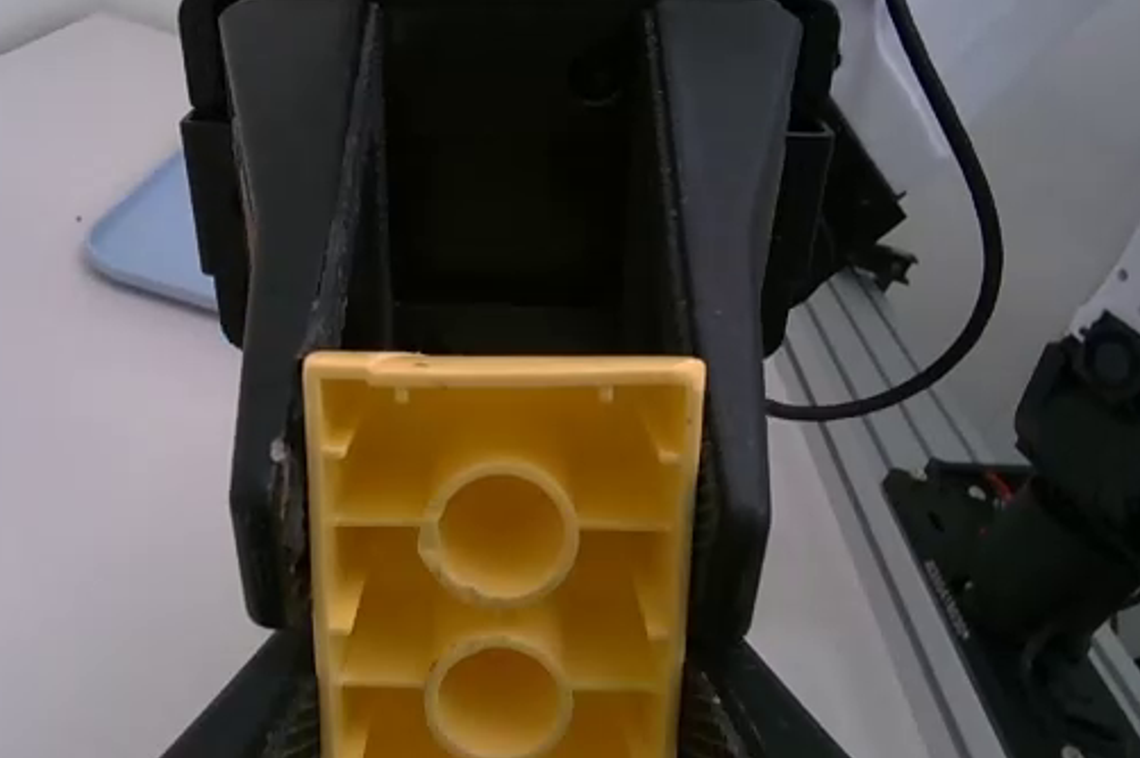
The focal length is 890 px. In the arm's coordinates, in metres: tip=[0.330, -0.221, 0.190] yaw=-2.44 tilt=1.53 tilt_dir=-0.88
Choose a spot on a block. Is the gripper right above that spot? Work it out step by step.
Block: at (505, 607)
Going straight down, the gripper lands at: (498, 639)
Offset right in the picture: about -0.004 m
Offset up in the picture: about -0.012 m (measured parallel to the ground, though from here the point appears above the landing spot)
Picture right, in the arm's axes = (cos(yaw), sin(yaw)) = (cos(-2.44), sin(-2.44)) = (-0.764, -0.645)
Picture up, in the arm's axes = (-sin(yaw), cos(yaw)) = (0.645, -0.764)
Move = offset right * picture right + offset up * picture up = -0.004 * (-0.764, -0.645) + (-0.012) * (0.645, -0.764) = (-0.005, 0.012) m
New position = tip + move = (0.330, -0.221) + (-0.005, 0.012) = (0.325, -0.209) m
Length of the move = sqrt((-0.005)^2 + 0.012^2) = 0.013 m
Lined up (within 0.02 m)? 0.013 < 0.02, so yes
